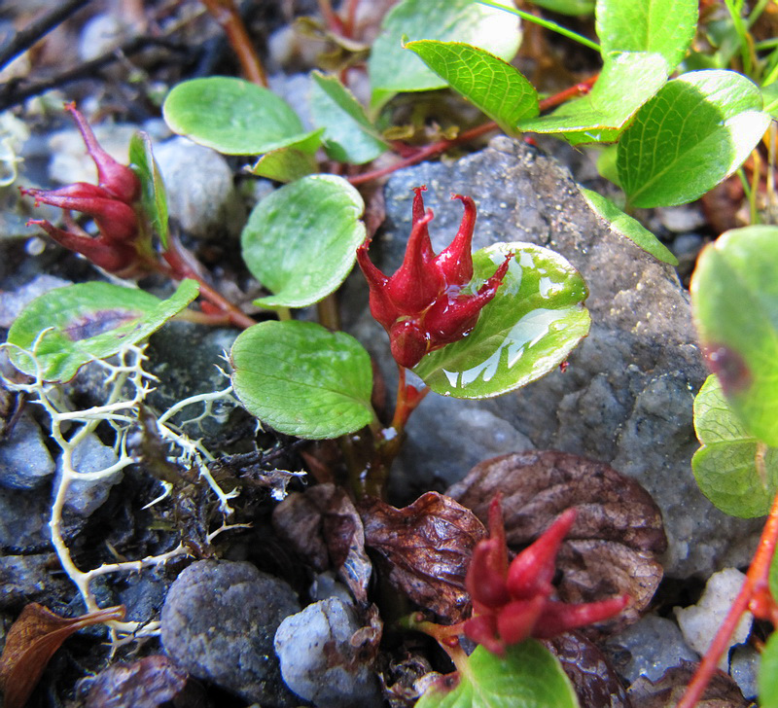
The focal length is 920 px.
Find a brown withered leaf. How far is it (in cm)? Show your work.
Position in the image: (596, 528)
Endpoints: (485, 460), (658, 581)
Size in pixels = √((658 − 485)² + (581 − 460)²) = 211 px
True size ≈ 2.0 cm
Depth = focal length × true size / size in pixels = 920 × 2.0 / 211 = 8.7 cm
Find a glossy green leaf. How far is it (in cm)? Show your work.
Position in the image: (88, 325)
Endpoints: (10, 348), (198, 290)
Size in pixels = √((198 − 10)² + (348 − 290)²) = 197 px
True size ≈ 2.0 cm
Depth = focal length × true size / size in pixels = 920 × 2.0 / 197 = 9.3 cm
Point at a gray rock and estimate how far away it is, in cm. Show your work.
Position in the image: (602, 371)
Endpoints: (439, 164), (723, 565)
Size in pixels = √((723 − 439)² + (565 − 164)²) = 491 px
True size ≈ 4.9 cm
Depth = focal length × true size / size in pixels = 920 × 4.9 / 491 = 9.2 cm
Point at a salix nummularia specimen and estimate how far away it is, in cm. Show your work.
Position in the image: (429, 288)
Endpoints: (400, 364), (462, 196)
Size in pixels = √((462 − 400)² + (364 − 196)²) = 179 px
True size ≈ 1.6 cm
Depth = focal length × true size / size in pixels = 920 × 1.6 / 179 = 8.2 cm
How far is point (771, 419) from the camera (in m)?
0.071
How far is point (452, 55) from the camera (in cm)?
8.7
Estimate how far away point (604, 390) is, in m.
0.090
